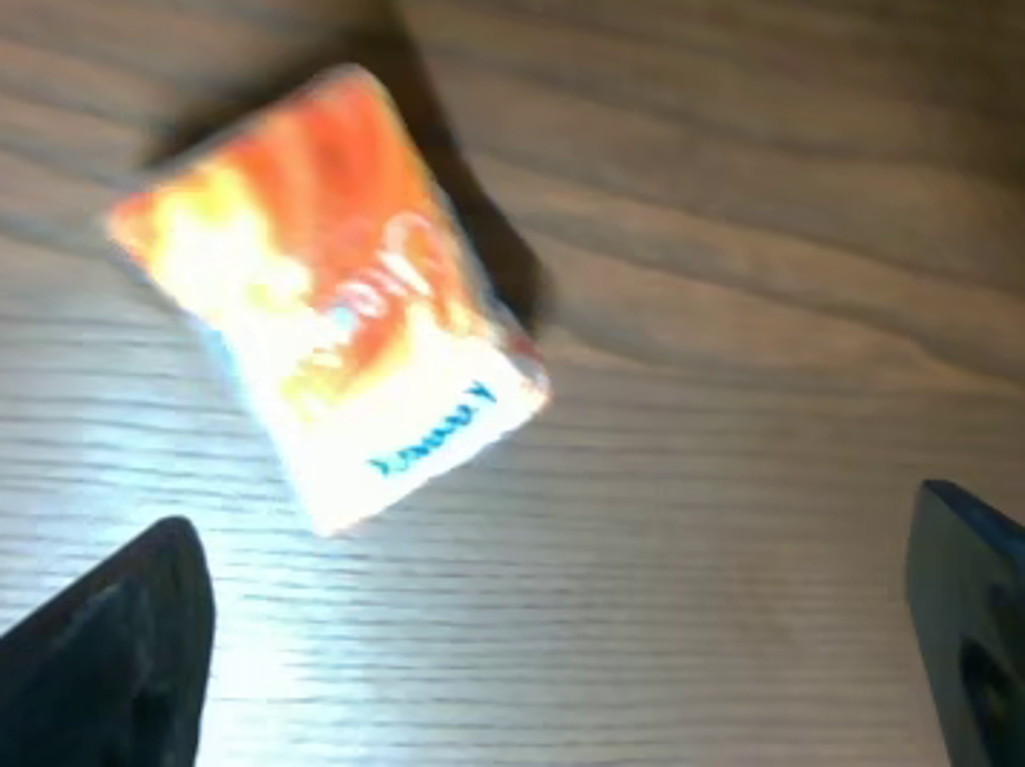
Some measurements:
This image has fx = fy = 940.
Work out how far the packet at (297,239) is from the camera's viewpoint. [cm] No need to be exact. about 15 cm
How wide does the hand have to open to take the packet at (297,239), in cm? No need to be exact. about 5 cm
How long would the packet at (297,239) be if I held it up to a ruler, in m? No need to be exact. about 0.07 m
